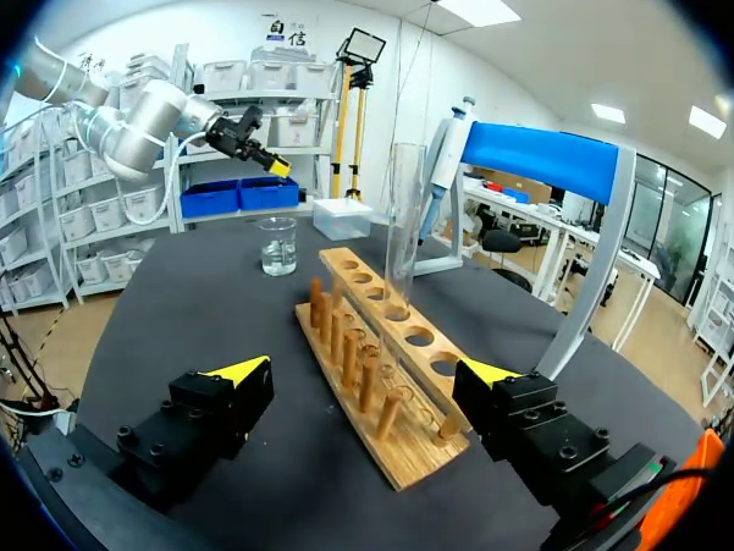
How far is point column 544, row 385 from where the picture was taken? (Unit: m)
0.06 m.
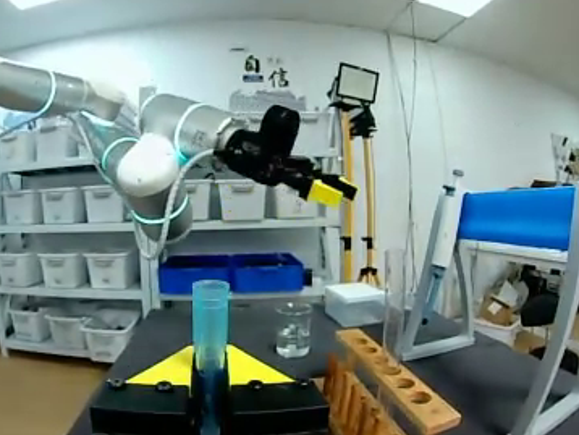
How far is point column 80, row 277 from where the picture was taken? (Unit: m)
1.84 m.
